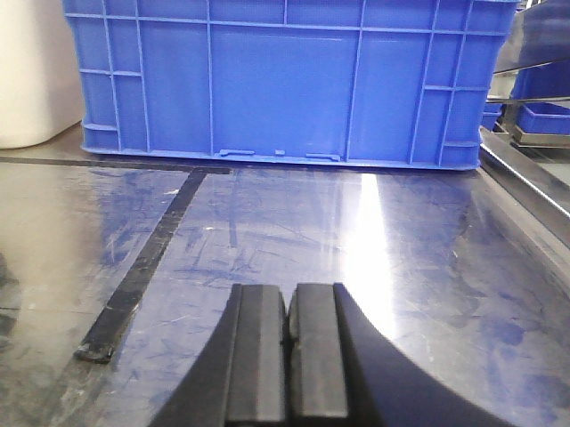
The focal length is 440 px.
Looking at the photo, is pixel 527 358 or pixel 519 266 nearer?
pixel 527 358

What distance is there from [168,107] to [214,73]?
5.9 centimetres

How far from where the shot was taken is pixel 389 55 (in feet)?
1.327

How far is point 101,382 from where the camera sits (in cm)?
20.1

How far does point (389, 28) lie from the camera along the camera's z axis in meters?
0.397

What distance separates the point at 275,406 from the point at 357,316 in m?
0.030

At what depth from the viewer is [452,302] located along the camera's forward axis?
0.865 ft

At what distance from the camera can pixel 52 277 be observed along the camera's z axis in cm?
27.1

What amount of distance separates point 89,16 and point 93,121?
100 millimetres

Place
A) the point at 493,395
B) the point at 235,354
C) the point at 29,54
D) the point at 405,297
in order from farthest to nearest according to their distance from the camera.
the point at 29,54 → the point at 405,297 → the point at 493,395 → the point at 235,354

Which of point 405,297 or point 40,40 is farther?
point 40,40

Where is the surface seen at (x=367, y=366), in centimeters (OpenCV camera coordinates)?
(1.4, 2.9, 7.7)

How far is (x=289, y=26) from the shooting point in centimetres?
39.5

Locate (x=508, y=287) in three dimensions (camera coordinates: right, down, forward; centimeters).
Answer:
(14.0, 5.5, 28.0)

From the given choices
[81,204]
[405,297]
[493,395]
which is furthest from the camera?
[81,204]

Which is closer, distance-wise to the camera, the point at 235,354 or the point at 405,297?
the point at 235,354

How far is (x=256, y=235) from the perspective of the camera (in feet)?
1.071

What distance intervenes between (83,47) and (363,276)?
0.336 metres

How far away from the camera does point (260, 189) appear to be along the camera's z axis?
40.3 cm

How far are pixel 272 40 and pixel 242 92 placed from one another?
0.055 meters

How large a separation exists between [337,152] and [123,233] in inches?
8.95

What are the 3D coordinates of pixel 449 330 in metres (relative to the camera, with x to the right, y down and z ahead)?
(0.088, 0.071, 0.241)

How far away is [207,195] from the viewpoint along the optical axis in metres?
0.389
